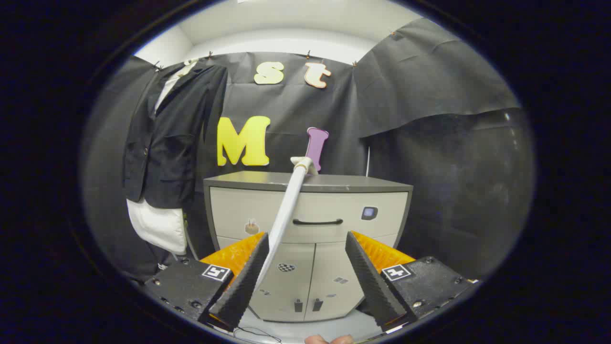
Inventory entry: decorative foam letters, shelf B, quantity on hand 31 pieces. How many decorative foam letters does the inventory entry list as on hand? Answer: 31 pieces
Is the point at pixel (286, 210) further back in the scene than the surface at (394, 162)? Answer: no
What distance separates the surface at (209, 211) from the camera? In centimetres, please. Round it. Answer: 32
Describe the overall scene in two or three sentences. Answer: A pale cabinet with a dark top stands in front of black sheeting, with a dark jacket hanging to its left. Large decorative letters are on and above the cabinet, and a long white pole rises toward its top. Two black and orange gripper jaws reach in from the bottom of the view.
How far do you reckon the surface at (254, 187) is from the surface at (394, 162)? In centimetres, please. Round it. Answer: 68
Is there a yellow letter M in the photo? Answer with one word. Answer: Yes
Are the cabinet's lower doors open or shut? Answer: The lower doors are shut.
